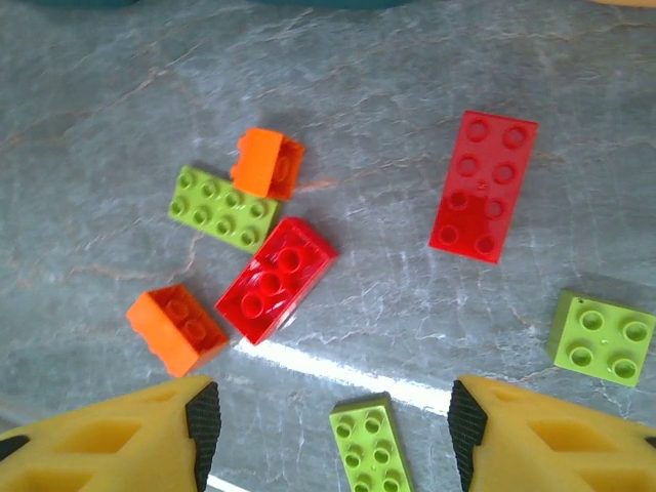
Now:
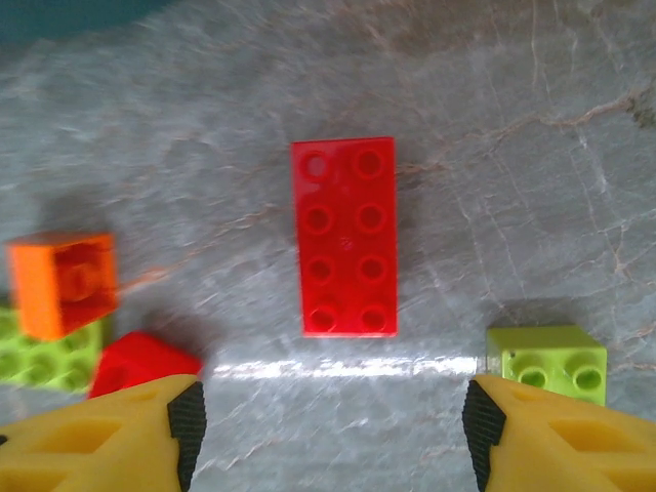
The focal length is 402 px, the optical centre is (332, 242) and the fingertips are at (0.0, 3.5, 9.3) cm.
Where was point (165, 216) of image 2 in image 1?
[347, 144]
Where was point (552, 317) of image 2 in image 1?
[617, 295]
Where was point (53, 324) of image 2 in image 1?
[265, 186]
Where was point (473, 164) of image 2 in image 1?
[586, 163]
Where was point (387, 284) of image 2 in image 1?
[503, 223]
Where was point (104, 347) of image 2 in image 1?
[272, 224]
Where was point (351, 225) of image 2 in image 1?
[490, 175]
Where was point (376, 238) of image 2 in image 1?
[505, 188]
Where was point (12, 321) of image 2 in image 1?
[220, 185]
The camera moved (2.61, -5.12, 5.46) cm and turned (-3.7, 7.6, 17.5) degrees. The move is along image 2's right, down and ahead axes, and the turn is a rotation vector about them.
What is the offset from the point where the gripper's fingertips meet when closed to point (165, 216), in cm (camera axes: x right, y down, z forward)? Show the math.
Match in image 1: (347, 144)
Lens distortion: small
With the camera's turn undone = (347, 144) rotated by (3.7, -7.6, -17.5) degrees = (259, 124)
Parallax in x = 259 − 165 = 94 px
Pixels from centre = 259 − 332 = -73 px
Depth = (focal length × move right − pixels from centre × move ahead) / parallax = (402 × 2.61 − (-73) × 5.46) / 94 = (1049.22 − (-398.58)) / 94 = 1447.8 / 94 = 15.4 cm
Right of the camera = (x − centre x) × depth / focal length = (165 − 332) × 15.4 / 402 = -6.4 cm
Down from the camera = (y − centre y) × depth / focal length = (216 − 242) × 15.4 / 402 = -1.0 cm
From the fingertips = (right, down, depth) − fingertips = (-6.4, -1.0, 15.4) − (0.0, 3.5, 9.3) = (-6.4, -4.5, 6.1) cm
Between the fingers? no
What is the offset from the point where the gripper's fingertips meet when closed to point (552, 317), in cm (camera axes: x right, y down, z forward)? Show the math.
Match in image 1: (617, 295)
Lens distortion: small
With the camera's turn undone = (617, 295) rotated by (3.7, -7.6, -17.5) degrees = (543, 193)
Parallax in y = 193 − 317 = -124 px
Pixels from centre = 193 − 242 = -49 px
Depth = (focal length × move down − pixels from centre × move ahead) / parallax = (402 × (-5.12) − (-49) × 5.46) / (-124) = (-2058.24 − (-267.54)) / (-124) = -1790.7 / (-124) = 14.4 cm
Right of the camera = (x − centre x) × depth / focal length = (552 − 332) × 14.4 / 402 = 7.9 cm
Down from the camera = (y − centre y) × depth / focal length = (317 − 242) × 14.4 / 402 = 2.7 cm
From the fingertips = (right, down, depth) − fingertips = (7.9, 2.7, 14.4) − (0.0, 3.5, 9.3) = (7.9, -0.8, 5.1) cm
Between the fingers? no
